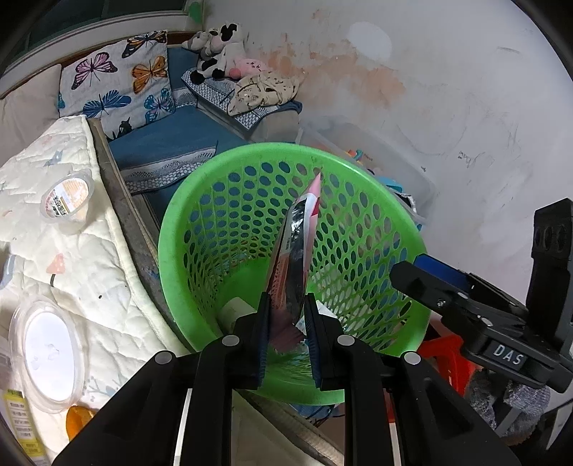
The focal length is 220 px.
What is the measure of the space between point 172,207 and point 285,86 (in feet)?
2.836

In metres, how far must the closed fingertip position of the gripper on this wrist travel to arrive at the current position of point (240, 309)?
0.216

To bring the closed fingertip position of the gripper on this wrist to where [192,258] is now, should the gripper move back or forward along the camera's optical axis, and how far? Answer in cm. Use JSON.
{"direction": "forward", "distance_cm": 6.7}

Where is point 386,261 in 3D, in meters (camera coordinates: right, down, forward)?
(0.131, 0.023, 0.267)

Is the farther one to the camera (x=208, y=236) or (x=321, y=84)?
(x=321, y=84)

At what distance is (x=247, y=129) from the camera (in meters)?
0.769

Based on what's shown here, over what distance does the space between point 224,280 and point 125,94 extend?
0.951 meters

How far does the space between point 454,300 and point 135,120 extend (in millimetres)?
1152

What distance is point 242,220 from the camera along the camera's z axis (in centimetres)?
30.8

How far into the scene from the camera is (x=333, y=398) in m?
0.117

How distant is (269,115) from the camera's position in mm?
744

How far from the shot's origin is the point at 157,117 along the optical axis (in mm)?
800

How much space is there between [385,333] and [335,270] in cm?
17.0

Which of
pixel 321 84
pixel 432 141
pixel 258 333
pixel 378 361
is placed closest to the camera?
pixel 378 361

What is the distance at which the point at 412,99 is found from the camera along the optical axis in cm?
53.5

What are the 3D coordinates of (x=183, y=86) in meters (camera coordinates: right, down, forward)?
(-0.557, -0.855, 0.873)

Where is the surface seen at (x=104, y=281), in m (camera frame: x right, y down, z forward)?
(-0.148, 0.030, 0.132)

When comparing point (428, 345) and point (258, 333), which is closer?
point (258, 333)

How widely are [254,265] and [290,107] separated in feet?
2.370

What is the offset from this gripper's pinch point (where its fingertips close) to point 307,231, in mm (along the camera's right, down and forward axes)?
(13, -42, 1)

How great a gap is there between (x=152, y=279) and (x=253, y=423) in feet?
0.455

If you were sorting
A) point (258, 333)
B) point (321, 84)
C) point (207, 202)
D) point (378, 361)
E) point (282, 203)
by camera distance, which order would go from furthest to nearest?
point (321, 84) → point (282, 203) → point (207, 202) → point (258, 333) → point (378, 361)

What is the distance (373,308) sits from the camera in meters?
0.262

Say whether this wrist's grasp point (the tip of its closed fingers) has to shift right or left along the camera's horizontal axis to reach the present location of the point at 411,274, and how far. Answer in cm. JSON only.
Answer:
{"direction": "right", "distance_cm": 7.7}

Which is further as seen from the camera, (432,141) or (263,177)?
(432,141)

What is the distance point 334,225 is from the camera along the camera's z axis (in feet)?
1.072

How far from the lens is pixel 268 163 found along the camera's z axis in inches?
9.99
